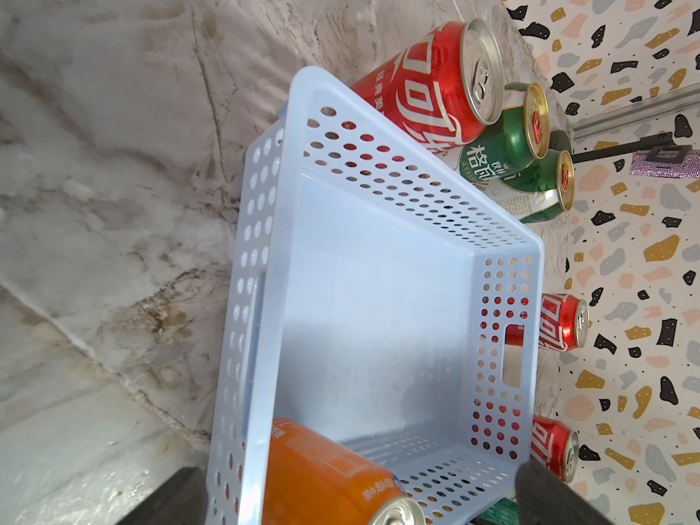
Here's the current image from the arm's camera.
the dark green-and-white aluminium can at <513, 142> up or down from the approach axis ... up
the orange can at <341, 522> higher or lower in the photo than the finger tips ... lower
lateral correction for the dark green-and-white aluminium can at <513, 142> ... 11.7 cm right
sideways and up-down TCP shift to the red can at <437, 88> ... 4.4 cm right / 10.6 cm up
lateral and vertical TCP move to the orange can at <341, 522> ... 0.8 cm left / 5.5 cm down
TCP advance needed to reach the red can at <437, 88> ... 15.3 cm
